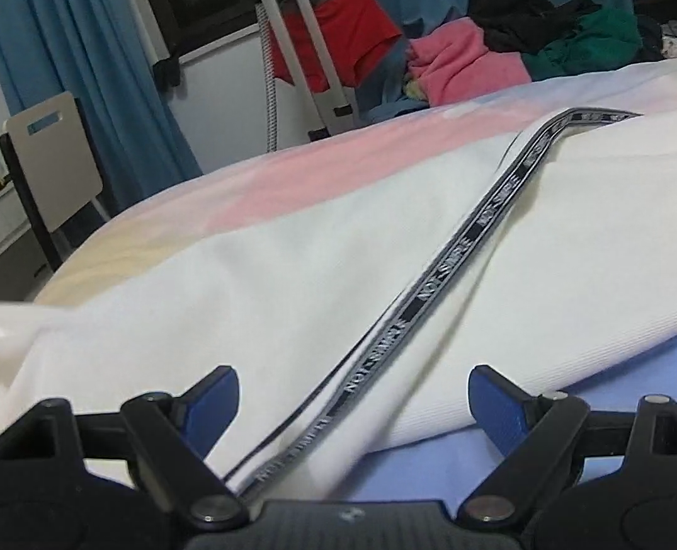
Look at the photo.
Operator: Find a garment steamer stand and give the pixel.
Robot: (284,43)
